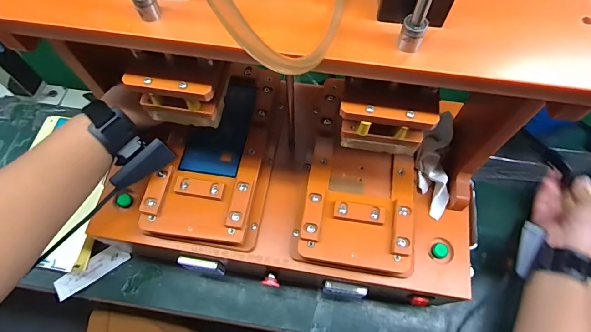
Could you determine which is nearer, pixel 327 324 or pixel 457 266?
pixel 457 266

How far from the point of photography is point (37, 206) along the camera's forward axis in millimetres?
341

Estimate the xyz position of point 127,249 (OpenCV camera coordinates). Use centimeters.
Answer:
(-25.3, 12.6, 54.5)

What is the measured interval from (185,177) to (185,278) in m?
0.19

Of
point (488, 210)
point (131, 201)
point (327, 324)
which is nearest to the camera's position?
point (131, 201)

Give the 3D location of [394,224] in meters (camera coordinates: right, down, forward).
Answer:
(0.106, 0.064, 0.389)

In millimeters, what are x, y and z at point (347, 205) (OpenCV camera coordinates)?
(57, 43, 397)

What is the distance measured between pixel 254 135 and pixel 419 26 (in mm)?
261

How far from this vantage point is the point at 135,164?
15.20 inches

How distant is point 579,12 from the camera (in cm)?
24.9

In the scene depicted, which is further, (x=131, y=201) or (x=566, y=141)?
(x=566, y=141)

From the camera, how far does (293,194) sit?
1.545 feet

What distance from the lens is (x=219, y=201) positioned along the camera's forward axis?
40.8cm

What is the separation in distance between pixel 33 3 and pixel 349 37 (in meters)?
0.23

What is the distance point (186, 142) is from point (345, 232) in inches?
8.68

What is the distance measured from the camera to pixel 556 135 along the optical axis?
546mm

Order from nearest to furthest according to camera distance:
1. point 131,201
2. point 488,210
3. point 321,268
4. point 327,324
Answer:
point 321,268
point 131,201
point 327,324
point 488,210

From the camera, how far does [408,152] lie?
0.32 metres

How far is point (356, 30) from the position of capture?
0.24 meters

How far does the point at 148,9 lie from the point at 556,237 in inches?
20.87

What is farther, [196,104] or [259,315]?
[259,315]

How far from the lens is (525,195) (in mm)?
599

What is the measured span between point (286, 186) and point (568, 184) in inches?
15.69
